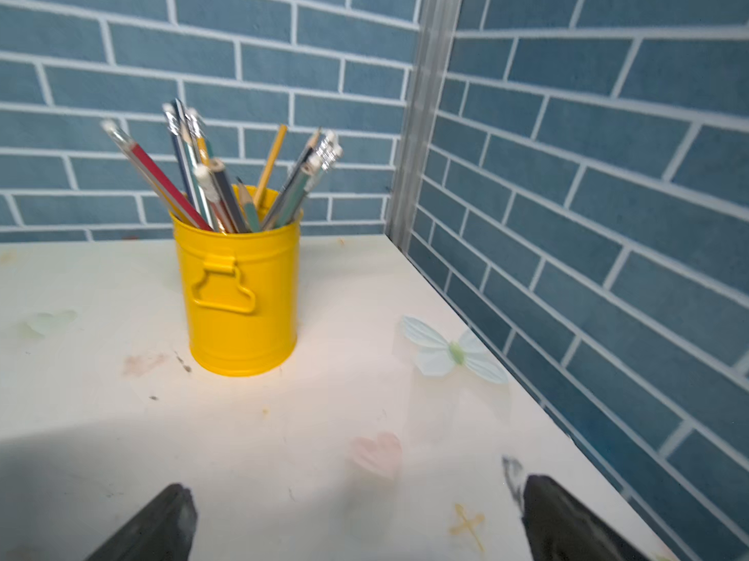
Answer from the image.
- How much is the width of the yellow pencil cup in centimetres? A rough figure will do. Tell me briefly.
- Around 8 cm, I'd say.
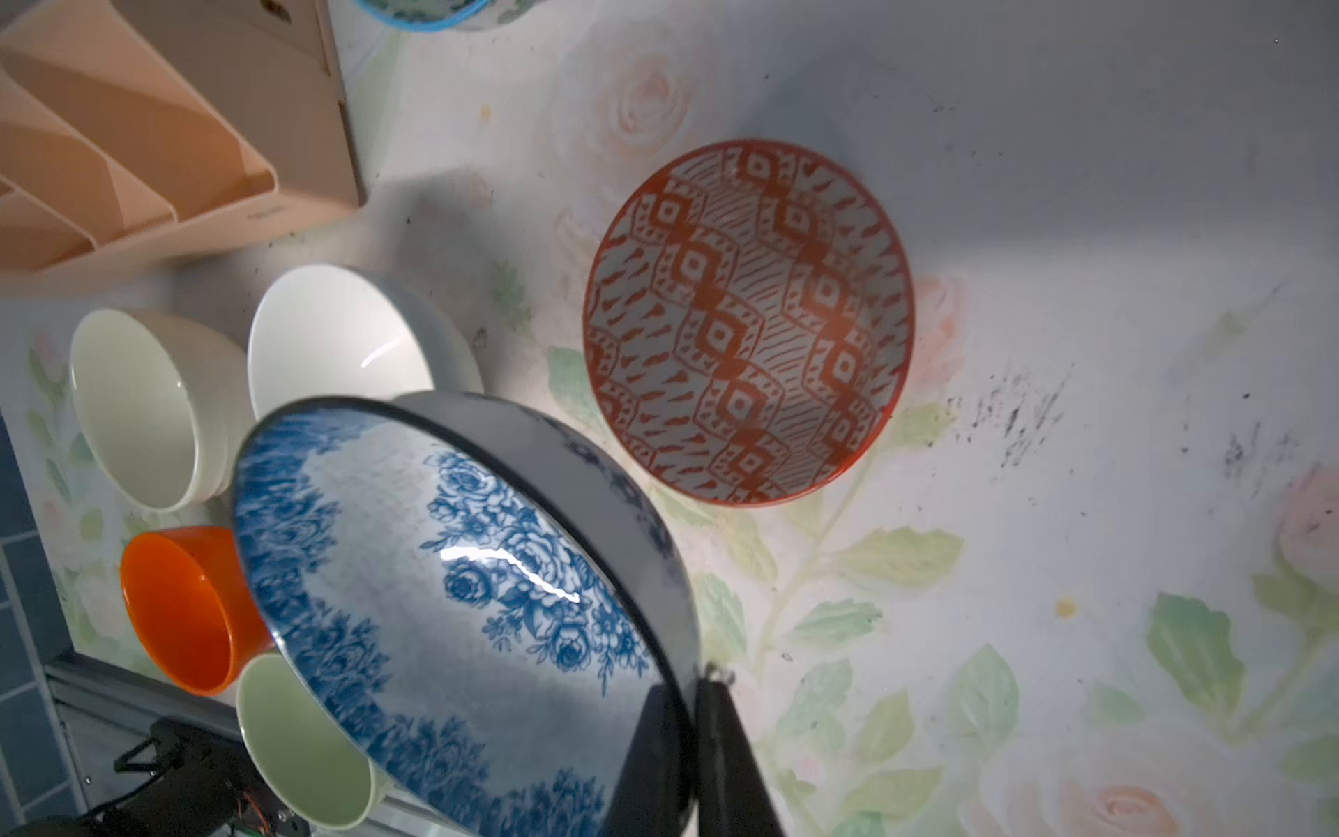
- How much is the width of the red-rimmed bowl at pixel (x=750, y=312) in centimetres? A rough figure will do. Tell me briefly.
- Around 11 cm, I'd say.
